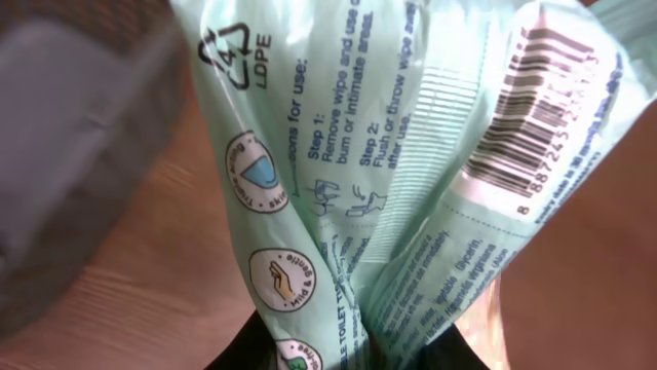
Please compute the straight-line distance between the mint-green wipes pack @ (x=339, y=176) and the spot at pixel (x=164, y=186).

469 millimetres

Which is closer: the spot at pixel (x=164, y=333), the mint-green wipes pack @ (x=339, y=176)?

The mint-green wipes pack @ (x=339, y=176)

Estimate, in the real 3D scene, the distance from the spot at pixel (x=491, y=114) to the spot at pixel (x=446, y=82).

12 millimetres

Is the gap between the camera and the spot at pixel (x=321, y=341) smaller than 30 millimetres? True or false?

False

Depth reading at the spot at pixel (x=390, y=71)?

64 millimetres

